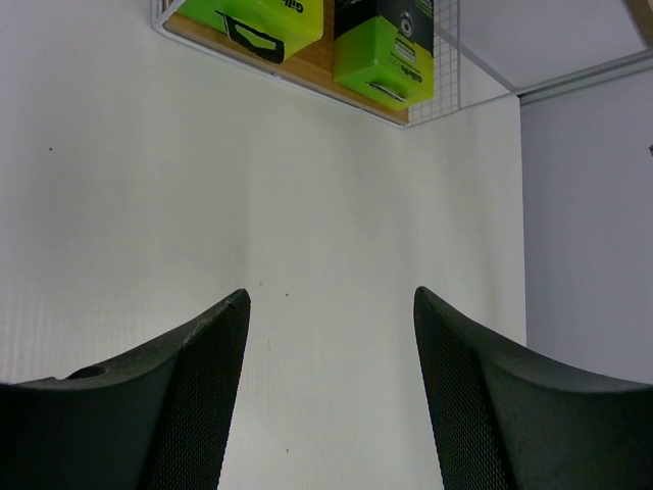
I'd like the distance from the camera to the point at (327, 149).
~40.2 cm.
I'd like the distance from the camera to the point at (544, 258).
~79.3 cm.
I'd like the distance from the camera to the point at (532, 42).
~63.8 cm.
I'd like the distance from the camera to the point at (565, 139).
~77.2 cm.
I'd like the distance from the camera to the point at (18, 199).
~22.8 cm.
I'd like the distance from the camera to the point at (305, 158).
~38.2 cm.
Along the viewing direction, how far away is the point at (251, 432)?
~32.8 cm.
